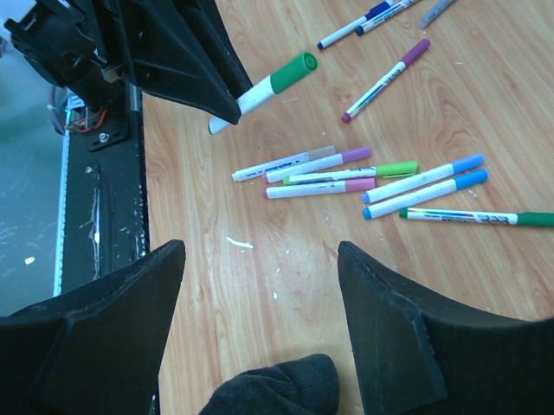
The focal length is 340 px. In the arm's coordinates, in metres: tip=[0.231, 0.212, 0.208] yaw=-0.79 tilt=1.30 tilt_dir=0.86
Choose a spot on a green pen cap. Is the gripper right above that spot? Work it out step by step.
Green pen cap: at (528, 218)
Going straight down, the gripper lands at: (316, 306)
Gap right in the picture ≈ 0.193 m
Gap up in the picture ≈ 0.068 m
Picture right, in the arm's axes = (cos(yaw), sin(yaw)) = (cos(-0.79), sin(-0.79)) = (0.704, -0.710)
Picture up, in the arm's axes = (-sin(yaw), cos(yaw)) = (0.710, 0.704)
Move = gap right × picture right + gap up × picture up = 0.193 × (0.704, -0.710) + 0.068 × (0.710, 0.704) = (0.184, -0.089) m
Target = tip + move = (0.231, 0.212) + (0.184, -0.089) = (0.415, 0.123) m
Distance to move = √(0.184² + (-0.089)²) = 0.204 m
Lined up (within 0.02 m)? 0.204 ≥ 0.02, so no
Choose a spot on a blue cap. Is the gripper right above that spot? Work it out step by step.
Blue cap: at (473, 177)
Going straight down, the gripper lands at: (316, 306)
Gap right in the picture ≈ 0.159 m
Gap up in the picture ≈ 0.114 m
Picture right, in the arm's axes = (cos(yaw), sin(yaw)) = (cos(-0.79), sin(-0.79)) = (0.704, -0.710)
Picture up, in the arm's axes = (-sin(yaw), cos(yaw)) = (0.710, 0.704)
Move = gap right × picture right + gap up × picture up = 0.159 × (0.704, -0.710) + 0.114 × (0.710, 0.704) = (0.193, -0.033) m
Target = tip + move = (0.231, 0.212) + (0.193, -0.033) = (0.424, 0.179) m
Distance to move = √(0.193² + (-0.033)²) = 0.196 m
Lined up (within 0.02 m)? 0.196 ≥ 0.02, so no
